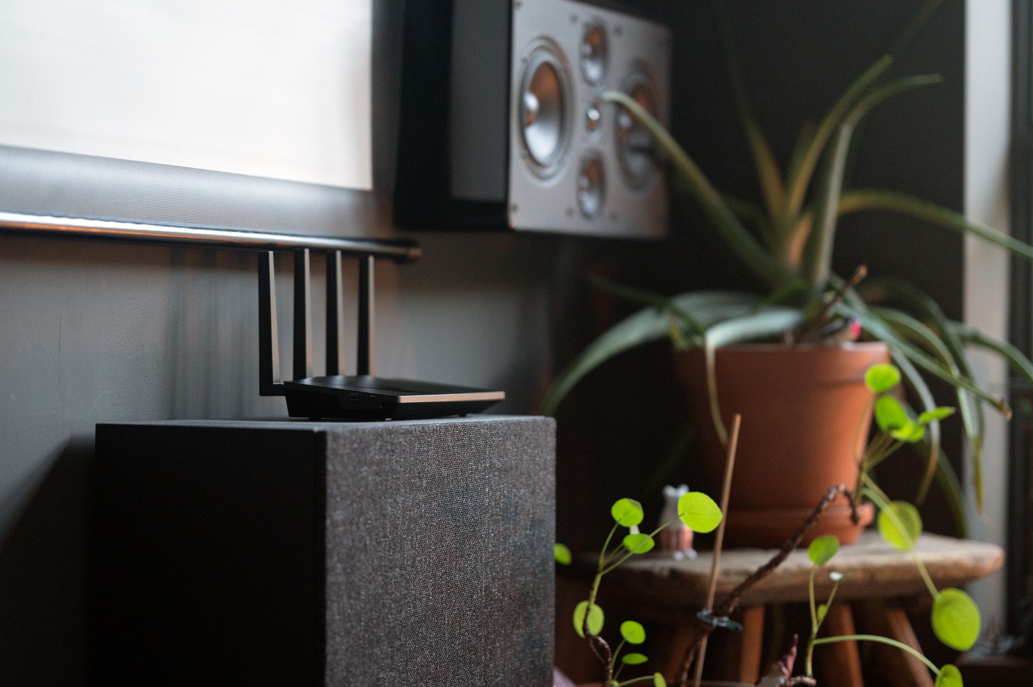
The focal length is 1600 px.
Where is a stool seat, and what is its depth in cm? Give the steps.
Pixel: (795, 571)
Endpoints: (606, 583), (1003, 561)
Span in pixels = sqrt((1003 - 606)**2 + (583 - 561)**2) = 398 px
Physical span ~ 44.8 cm
Depth = focal length * physical span / span in pixels = 1600 * 44.8 / 398 = 180.1 cm
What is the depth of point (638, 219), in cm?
204.0
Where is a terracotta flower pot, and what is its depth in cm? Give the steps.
Pixel: (784, 433)
Endpoints: (780, 345), (788, 537)
Span in pixels = sqrt((788 - 780)**2 + (537 - 345)**2) = 192 px
Physical span ~ 22.7 cm
Depth = focal length * physical span / span in pixels = 1600 * 22.7 / 192 = 189.2 cm
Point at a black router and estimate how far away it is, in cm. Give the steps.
Pixel: (337, 385)
Endpoints: (258, 300), (477, 412)
Span in pixels = sqrt((477 - 258)**2 + (412 - 300)**2) = 246 px
Physical span ~ 24.4 cm
Depth = focal length * physical span / span in pixels = 1600 * 24.4 / 246 = 158.7 cm
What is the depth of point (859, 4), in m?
2.16
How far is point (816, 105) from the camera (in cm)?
220.4
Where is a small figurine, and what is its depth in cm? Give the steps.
Pixel: (676, 527)
Endpoints: (669, 485), (679, 559)
Span in pixels = sqrt((679 - 669)**2 + (559 - 485)**2) = 75 px
Physical span ~ 8.7 cm
Depth = focal length * physical span / span in pixels = 1600 * 8.7 / 75 = 185.6 cm
